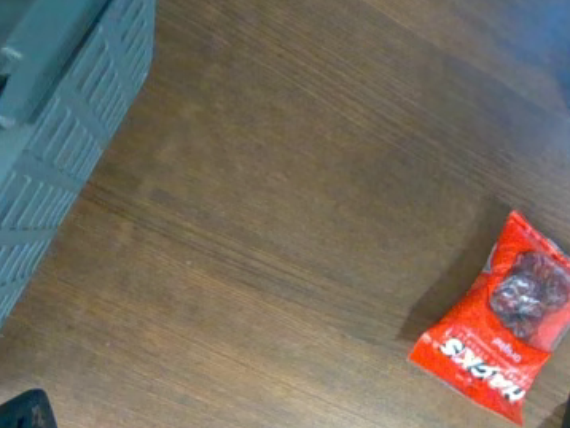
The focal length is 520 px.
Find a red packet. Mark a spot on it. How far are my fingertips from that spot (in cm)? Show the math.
Where the fingertips would meet: pixel (308, 416), depth: about 9.5 cm
Red packet: pixel (491, 342), depth: about 44.7 cm
Ahead = object depth - fingertip depth = 44.7 - 9.5 = 35.2 cm
Right of the fingertips: about 15.4 cm
Down from the fingertips: about 6.1 cm
Total distance = sqrt(ahead^2 + right^2 + down^2) = sqrt(35.2^2 + 15.4^2 + 6.1^2) = 38.9 cm
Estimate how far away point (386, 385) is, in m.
0.461
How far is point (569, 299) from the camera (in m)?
0.466
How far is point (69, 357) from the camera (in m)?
0.409
